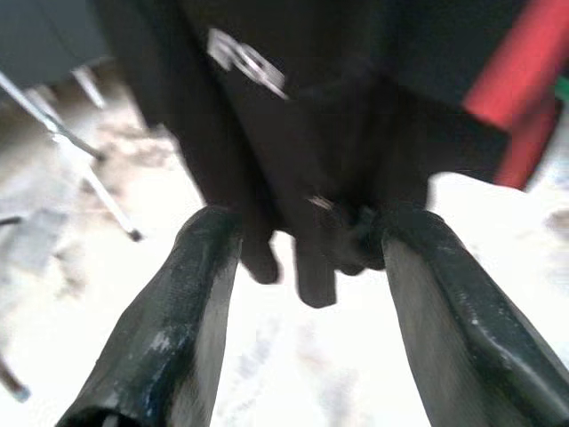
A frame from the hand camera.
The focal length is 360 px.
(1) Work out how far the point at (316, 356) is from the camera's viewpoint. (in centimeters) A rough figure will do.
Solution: Approximately 74 centimeters.
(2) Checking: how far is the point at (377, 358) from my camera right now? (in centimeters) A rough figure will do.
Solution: Approximately 72 centimeters.
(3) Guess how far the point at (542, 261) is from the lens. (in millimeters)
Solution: Approximately 788 millimeters.
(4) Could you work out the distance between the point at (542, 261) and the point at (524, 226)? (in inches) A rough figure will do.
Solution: Approximately 4 inches.
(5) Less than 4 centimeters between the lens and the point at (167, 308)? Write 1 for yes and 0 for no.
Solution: 0
